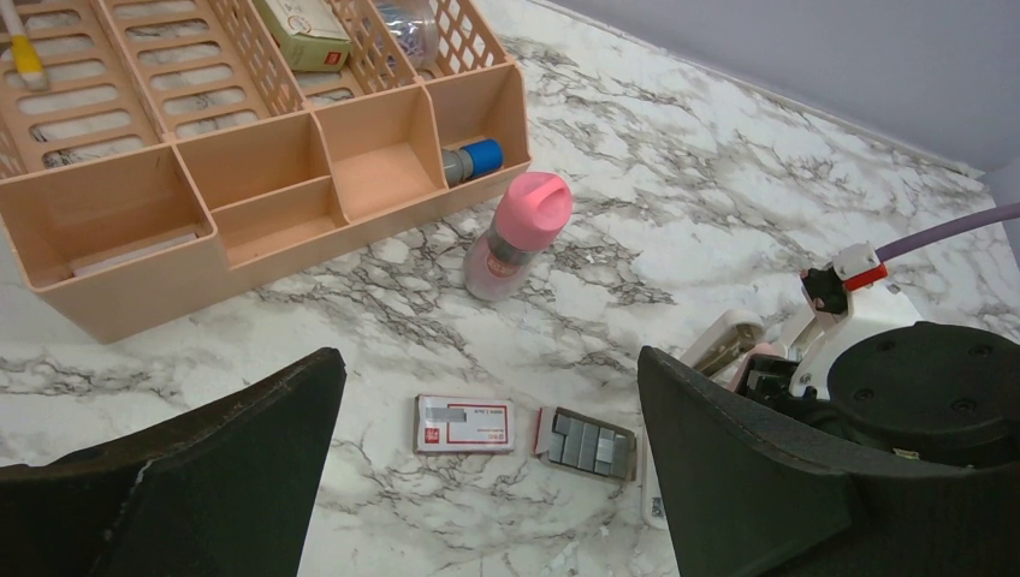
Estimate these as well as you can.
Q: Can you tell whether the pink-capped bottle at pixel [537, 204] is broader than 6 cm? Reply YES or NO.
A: NO
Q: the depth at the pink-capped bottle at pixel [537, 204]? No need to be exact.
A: 30 cm
